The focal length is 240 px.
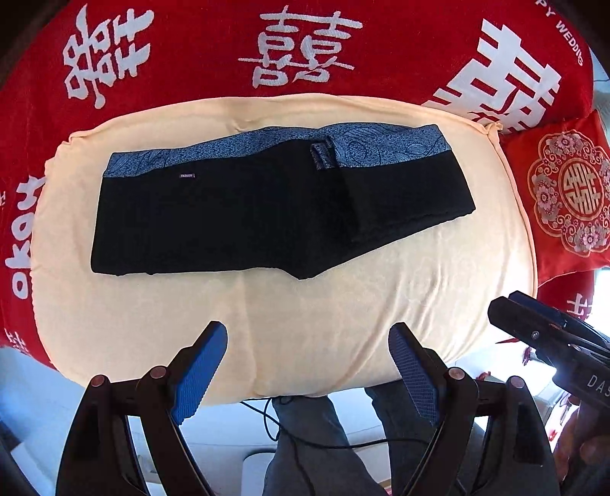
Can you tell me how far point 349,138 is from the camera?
0.950 ft

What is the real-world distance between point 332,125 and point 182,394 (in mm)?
351

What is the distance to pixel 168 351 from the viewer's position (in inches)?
10.82

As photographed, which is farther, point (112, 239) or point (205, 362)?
point (112, 239)

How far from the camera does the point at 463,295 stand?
0.330 m

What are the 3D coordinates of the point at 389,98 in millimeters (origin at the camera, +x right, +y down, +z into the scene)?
(148, -289, 331)

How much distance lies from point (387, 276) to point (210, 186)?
0.270 meters

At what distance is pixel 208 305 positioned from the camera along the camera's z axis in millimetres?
294

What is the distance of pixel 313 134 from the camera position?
297 millimetres

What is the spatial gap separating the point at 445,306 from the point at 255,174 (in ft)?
1.148

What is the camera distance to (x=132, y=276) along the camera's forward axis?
0.873 ft

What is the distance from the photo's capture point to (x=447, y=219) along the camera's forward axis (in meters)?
0.307

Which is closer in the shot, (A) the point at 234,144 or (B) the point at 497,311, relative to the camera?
(B) the point at 497,311

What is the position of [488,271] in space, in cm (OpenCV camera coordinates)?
(33.7, 2.3, 34.0)

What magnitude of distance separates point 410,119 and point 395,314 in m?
0.349

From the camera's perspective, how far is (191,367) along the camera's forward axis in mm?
74

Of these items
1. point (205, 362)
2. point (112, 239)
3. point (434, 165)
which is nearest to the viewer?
point (205, 362)
